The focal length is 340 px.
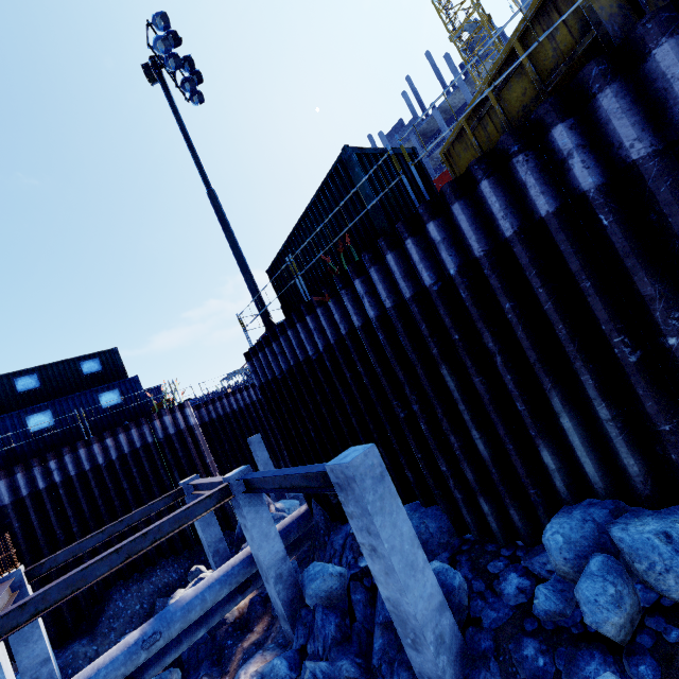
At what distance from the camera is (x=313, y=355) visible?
29.1 ft

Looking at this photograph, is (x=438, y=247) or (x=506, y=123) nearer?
(x=438, y=247)

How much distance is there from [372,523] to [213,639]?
31.6ft

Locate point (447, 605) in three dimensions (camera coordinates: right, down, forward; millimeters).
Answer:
(1587, 3917, 5004)

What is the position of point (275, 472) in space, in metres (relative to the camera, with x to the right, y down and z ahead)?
(-1.37, 2.84, 7.24)

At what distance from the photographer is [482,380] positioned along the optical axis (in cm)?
573

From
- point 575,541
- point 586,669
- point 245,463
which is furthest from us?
point 245,463

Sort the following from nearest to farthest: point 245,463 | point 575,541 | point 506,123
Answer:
point 575,541
point 506,123
point 245,463

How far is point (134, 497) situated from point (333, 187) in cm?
1559

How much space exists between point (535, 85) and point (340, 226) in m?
4.65

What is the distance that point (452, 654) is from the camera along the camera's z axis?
4773 mm

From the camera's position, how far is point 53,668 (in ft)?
29.7

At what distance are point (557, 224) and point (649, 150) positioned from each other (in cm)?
106

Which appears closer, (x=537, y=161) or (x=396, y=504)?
(x=537, y=161)

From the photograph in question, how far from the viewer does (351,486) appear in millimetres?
4926

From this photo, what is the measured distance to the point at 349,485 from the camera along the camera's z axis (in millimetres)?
4957

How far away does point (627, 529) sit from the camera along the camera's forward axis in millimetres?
4219

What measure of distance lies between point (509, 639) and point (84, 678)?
8.99m

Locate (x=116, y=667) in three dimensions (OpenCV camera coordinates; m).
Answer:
(-5.04, 7.41, 7.66)

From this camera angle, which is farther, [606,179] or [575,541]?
[575,541]

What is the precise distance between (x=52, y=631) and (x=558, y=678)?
55.1 ft

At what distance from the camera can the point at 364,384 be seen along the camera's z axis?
7.96 metres

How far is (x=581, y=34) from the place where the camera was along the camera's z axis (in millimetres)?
4543
